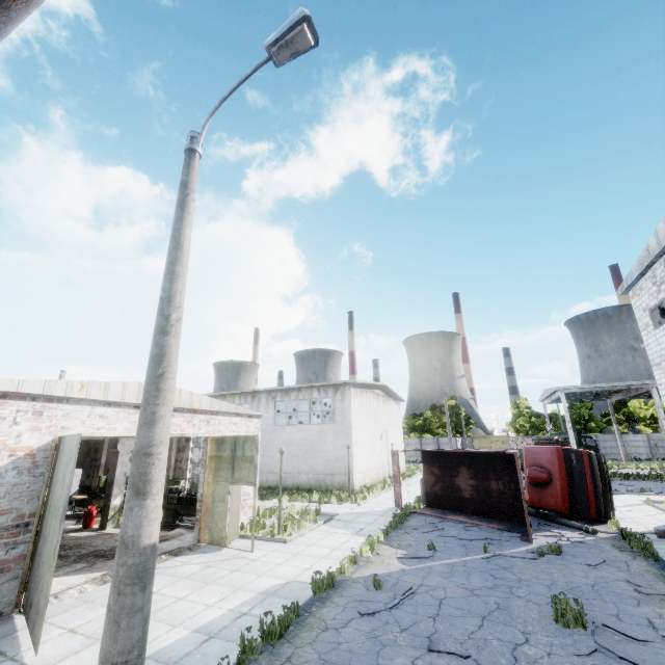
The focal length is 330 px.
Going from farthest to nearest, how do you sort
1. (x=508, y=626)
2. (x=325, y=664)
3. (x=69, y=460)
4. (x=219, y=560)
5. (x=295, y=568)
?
(x=219, y=560), (x=295, y=568), (x=69, y=460), (x=508, y=626), (x=325, y=664)

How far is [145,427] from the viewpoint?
4266mm

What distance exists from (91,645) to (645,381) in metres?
40.4

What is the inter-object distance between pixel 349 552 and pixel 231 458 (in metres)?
5.46

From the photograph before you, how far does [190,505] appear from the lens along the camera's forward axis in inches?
617

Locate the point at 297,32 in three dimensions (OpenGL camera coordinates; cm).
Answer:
(-56, 481, -534)

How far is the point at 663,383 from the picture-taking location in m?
15.9

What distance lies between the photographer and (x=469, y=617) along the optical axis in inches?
285

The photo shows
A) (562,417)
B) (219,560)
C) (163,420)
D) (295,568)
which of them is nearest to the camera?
(163,420)

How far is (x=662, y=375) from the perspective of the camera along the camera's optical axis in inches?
625

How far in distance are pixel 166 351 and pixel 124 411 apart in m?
7.94

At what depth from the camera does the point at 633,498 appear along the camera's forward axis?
20312 mm

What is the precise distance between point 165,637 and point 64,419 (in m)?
6.08

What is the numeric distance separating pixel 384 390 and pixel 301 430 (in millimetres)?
11525

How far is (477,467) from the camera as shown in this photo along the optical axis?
16328 millimetres

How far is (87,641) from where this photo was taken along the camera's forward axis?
6633 millimetres

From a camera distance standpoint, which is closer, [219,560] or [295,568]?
[295,568]

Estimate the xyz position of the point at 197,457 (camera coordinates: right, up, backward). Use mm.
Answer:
(-12267, -11415, -30312)

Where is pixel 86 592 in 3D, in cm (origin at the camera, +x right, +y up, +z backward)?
(-652, -690, -882)

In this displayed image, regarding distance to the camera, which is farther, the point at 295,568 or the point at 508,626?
the point at 295,568

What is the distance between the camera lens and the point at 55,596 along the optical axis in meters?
8.44

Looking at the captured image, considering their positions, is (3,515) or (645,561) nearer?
(3,515)

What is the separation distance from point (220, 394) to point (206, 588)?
23188mm
